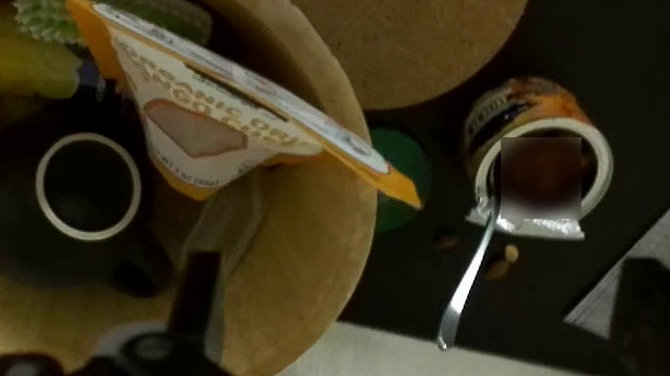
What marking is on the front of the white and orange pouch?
It has orange lettering that includes the word "organic".
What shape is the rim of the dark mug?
Round, like a ring
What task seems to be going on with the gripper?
Possibly handling items in or near a round container
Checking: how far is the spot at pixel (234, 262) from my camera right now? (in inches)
Roughly 18.0 in from the viewpoint.
